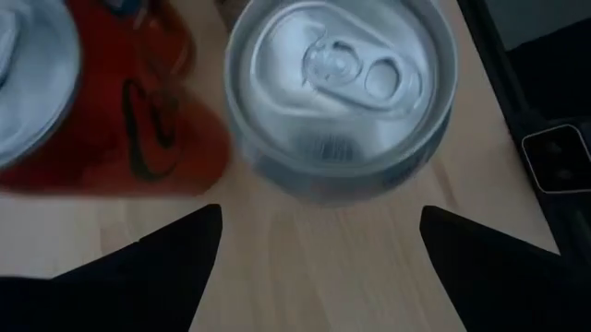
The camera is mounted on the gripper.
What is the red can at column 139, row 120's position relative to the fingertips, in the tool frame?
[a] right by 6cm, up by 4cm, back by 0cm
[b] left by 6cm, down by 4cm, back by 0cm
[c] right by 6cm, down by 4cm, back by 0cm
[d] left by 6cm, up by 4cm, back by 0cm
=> d
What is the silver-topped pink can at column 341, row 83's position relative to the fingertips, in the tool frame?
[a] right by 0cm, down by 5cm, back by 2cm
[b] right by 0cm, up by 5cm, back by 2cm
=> b
